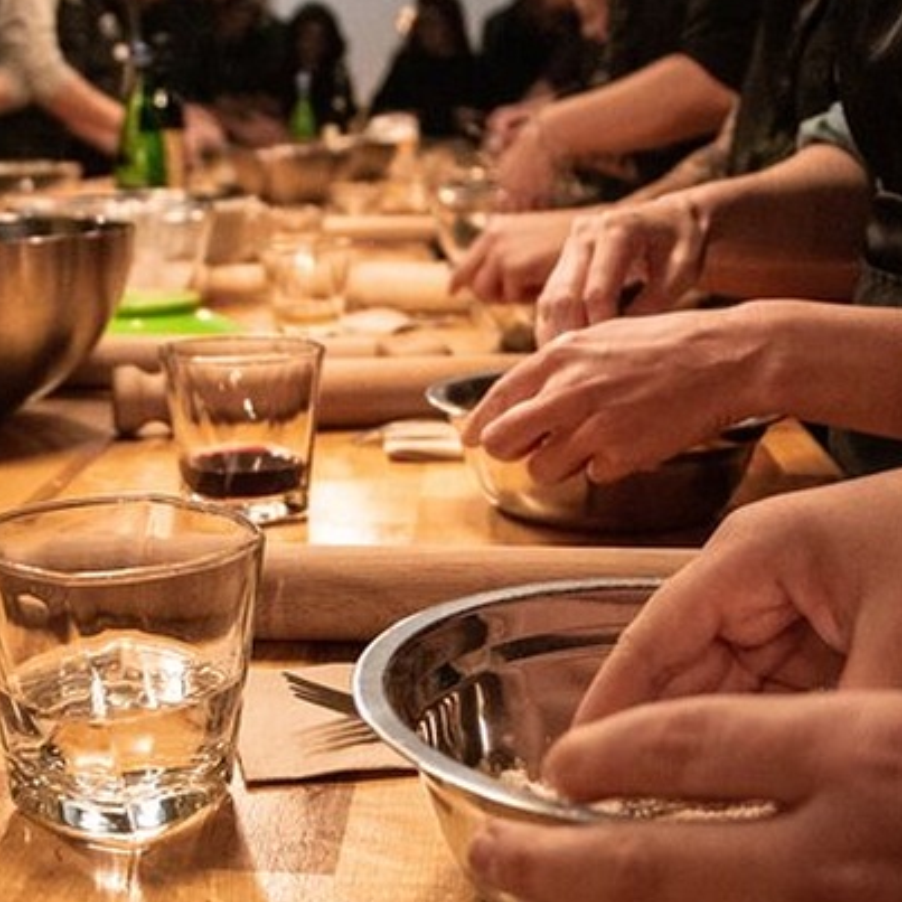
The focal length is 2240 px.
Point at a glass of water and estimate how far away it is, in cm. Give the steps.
Location: (117, 656)
Opposite edges: (117, 500), (121, 849)
Span in the image = √((121 − 117)² + (849 − 500)²) = 349 px
Actual span ≈ 10.7 cm
Depth = focal length × actual span ÷ span in the image = 2240 × 10.7 ÷ 349 = 68.7 cm
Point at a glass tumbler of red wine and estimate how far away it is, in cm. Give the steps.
Location: (245, 419)
Opposite edges: (229, 336), (265, 522)
Span in the image = √((265 − 229)² + (522 − 336)²) = 189 px
Actual span ≈ 8.7 cm
Depth = focal length × actual span ÷ span in the image = 2240 × 8.7 ÷ 189 = 103.1 cm
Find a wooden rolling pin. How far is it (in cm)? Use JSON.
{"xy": [444, 578], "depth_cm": 80.9}
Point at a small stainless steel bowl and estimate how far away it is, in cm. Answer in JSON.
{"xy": [522, 706], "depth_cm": 70.6}
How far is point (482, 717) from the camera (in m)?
0.699
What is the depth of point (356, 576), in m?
0.817
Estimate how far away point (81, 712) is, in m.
0.683
